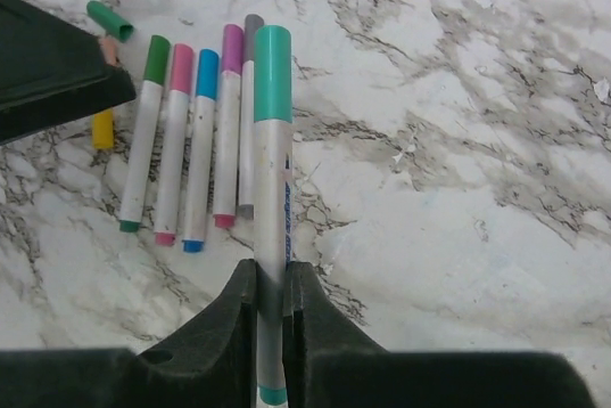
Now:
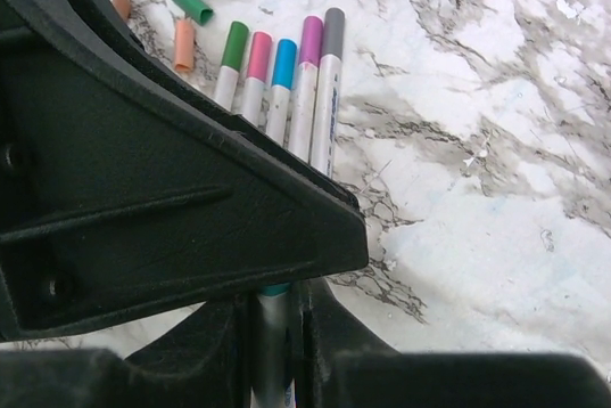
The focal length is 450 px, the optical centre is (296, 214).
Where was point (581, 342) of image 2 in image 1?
[523, 331]
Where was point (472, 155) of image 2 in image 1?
[401, 151]
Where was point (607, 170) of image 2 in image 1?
[533, 155]
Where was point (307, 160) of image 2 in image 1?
[236, 170]
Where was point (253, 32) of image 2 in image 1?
[173, 44]
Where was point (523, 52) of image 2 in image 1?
[443, 45]
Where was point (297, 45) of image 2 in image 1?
[219, 54]
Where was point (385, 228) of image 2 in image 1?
[319, 232]
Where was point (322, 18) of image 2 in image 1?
[241, 26]
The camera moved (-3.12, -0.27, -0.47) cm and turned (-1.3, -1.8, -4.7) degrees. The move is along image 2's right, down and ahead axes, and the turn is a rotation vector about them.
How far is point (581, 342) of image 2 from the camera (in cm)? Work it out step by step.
Match in image 1: (523, 331)
Lens distortion: small
Without the rotation = (523, 331) rotated by (1.3, 1.8, 4.7) degrees = (529, 341)
Disparity in x = 529 − 581 = -52 px
Pixels from centre = 529 − 296 = 233 px
Depth = (focal length × move right − pixels from centre × move ahead) ÷ disparity = (450 × (-3.12) − 233 × (-0.47)) ÷ (-52) = (-1404 − (-109.51)) ÷ (-52) = -1294.49 ÷ (-52) = 24.9 cm
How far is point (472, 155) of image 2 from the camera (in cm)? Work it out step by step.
Match in image 1: (401, 151)
Lens distortion: small
Without the rotation = (401, 151) rotated by (1.3, 1.8, 4.7) degrees = (422, 150)
Disparity in x = 422 − 472 = -50 px
Pixels from centre = 422 − 296 = 126 px
Depth = (focal length × move right − pixels from centre × move ahead) ÷ disparity = (450 × (-3.12) − 126 × (-0.47)) ÷ (-50) = (-1404 − (-59.22)) ÷ (-50) = -1344.78 ÷ (-50) = 26.9 cm
